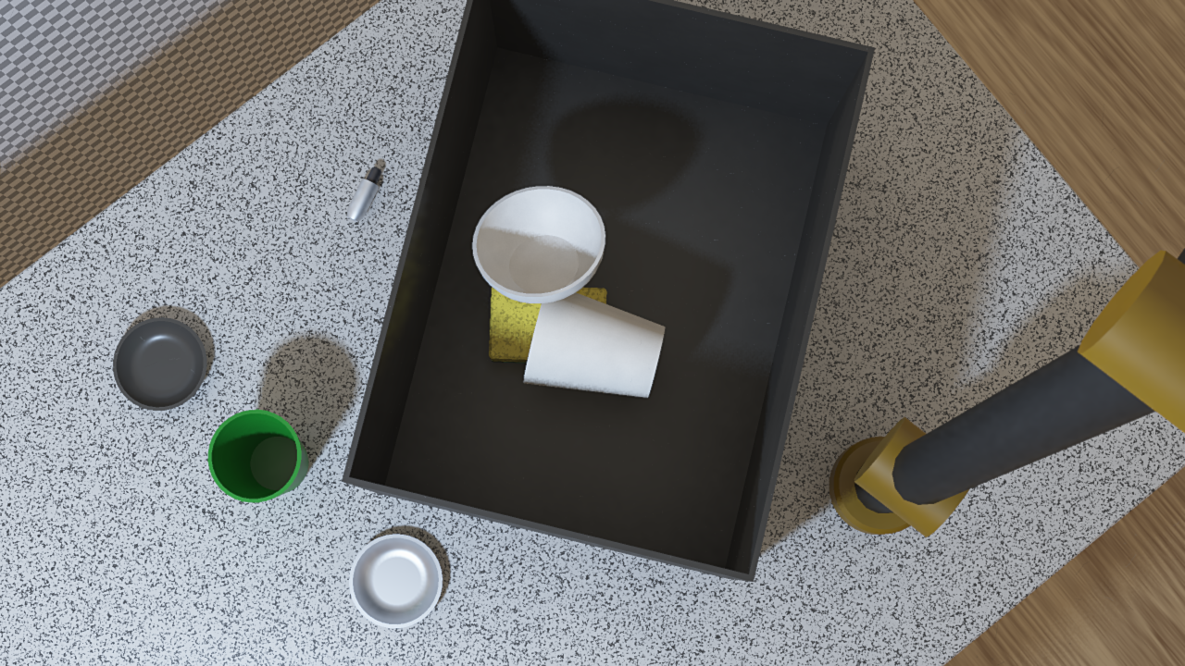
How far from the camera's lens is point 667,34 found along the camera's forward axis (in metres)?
1.345

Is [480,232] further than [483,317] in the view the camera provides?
No

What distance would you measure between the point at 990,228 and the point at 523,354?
0.413 m

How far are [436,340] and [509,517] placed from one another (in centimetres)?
27.5

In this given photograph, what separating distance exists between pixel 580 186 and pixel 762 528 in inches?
15.28

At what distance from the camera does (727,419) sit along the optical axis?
1453 millimetres

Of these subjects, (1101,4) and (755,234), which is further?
(1101,4)

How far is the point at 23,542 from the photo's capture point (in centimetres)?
144.0

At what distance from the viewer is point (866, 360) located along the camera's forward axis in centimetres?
146.4

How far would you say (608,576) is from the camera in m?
1.439

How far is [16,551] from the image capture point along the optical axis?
1439 millimetres

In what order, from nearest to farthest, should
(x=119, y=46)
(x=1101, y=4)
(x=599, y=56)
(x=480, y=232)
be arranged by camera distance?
(x=480, y=232)
(x=599, y=56)
(x=119, y=46)
(x=1101, y=4)

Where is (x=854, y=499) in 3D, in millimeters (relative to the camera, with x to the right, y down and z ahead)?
(214, 136, 1413)

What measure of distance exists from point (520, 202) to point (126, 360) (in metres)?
0.364

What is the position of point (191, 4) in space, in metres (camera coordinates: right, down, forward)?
(-0.421, -0.345, 1.819)

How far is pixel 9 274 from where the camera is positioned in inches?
83.59

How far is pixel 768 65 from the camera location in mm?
1360
